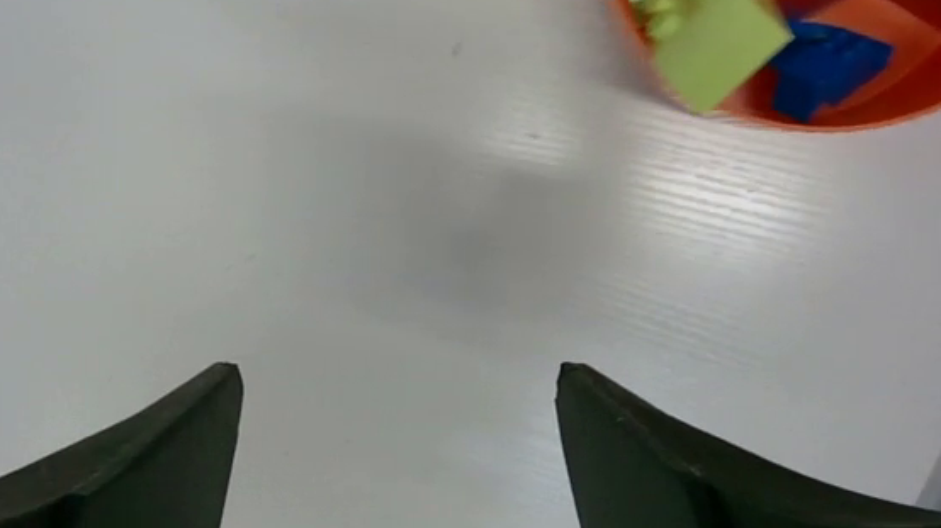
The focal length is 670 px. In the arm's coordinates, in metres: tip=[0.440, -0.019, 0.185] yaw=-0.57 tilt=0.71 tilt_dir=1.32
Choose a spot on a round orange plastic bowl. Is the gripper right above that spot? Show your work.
Round orange plastic bowl: at (897, 11)
Spot straight below the gripper: (503, 250)
Offset right in the image ≈ 0.153 m
Offset up in the image ≈ 0.102 m
Image right, in the arm's axes = (cos(yaw), sin(yaw)) = (cos(-0.57), sin(-0.57)) = (0.842, -0.540)
Image up, in the arm's axes = (-sin(yaw), cos(yaw)) = (0.540, 0.842)
Move = offset right × image right + offset up × image up = 0.153 × (0.842, -0.540) + 0.102 × (0.540, 0.842) = (0.184, 0.003) m
Target = tip + move = (0.440, -0.019) + (0.184, 0.003) = (0.624, -0.016) m
Length of the move = √(0.184² + 0.003²) = 0.184 m
Lined up (within 0.02 m)? 0.184 ≥ 0.02, so no
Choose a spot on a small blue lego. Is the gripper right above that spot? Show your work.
Small blue lego: at (829, 61)
Spot straight below the gripper: (503, 250)
Offset right in the image ≈ 0.122 m
Offset up in the image ≈ 0.080 m
Image right, in the arm's axes = (cos(yaw), sin(yaw)) = (cos(-0.57), sin(-0.57)) = (0.842, -0.540)
Image up, in the arm's axes = (-sin(yaw), cos(yaw)) = (0.540, 0.842)
Move = offset right × image right + offset up × image up = 0.122 × (0.842, -0.540) + 0.080 × (0.540, 0.842) = (0.146, 0.001) m
Target = tip + move = (0.440, -0.019) + (0.146, 0.001) = (0.586, -0.018) m
Length of the move = √(0.146² + 0.001²) = 0.146 m
Lined up (within 0.02 m)? 0.146 ≥ 0.02, so no
